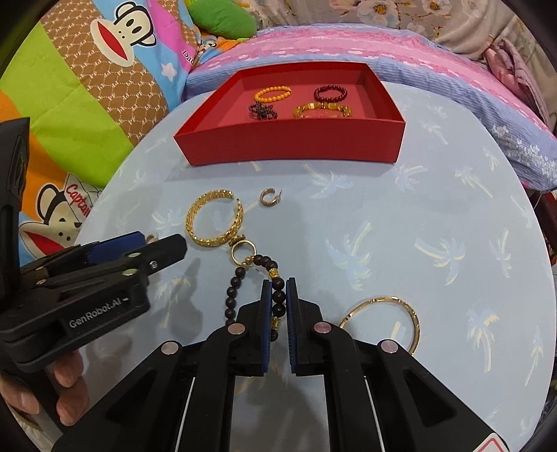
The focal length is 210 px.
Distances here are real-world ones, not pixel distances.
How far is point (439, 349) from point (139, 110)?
0.58 metres

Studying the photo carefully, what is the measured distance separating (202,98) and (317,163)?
0.38 metres

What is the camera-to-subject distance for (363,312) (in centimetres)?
13.3

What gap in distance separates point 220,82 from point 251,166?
399 mm

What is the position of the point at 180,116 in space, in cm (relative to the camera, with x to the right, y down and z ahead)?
(-20.3, -24.2, 36.2)

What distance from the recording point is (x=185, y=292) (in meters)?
0.16

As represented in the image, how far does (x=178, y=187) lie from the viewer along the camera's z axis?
0.767ft

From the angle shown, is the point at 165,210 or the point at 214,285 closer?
the point at 214,285

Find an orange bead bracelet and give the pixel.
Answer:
(272, 94)

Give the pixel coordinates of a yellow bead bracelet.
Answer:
[322, 110]

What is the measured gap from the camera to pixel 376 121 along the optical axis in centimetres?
15.6

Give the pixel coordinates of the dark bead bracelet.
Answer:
(234, 290)

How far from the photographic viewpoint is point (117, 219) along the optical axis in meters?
0.23

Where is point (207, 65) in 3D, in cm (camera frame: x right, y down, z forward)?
(-21.2, -49.6, 46.7)

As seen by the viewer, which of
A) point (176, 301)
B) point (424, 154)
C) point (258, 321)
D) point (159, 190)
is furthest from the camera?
point (159, 190)

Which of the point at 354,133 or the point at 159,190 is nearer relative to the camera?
the point at 354,133

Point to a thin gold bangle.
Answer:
[384, 322]

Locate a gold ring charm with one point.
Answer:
(242, 250)

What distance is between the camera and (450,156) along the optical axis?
187 mm

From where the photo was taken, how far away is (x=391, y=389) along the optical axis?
0.04 metres

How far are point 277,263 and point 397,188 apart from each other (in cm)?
13.0

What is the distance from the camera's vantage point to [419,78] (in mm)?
299

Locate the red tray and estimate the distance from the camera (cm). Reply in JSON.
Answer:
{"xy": [295, 149], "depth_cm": 20.5}
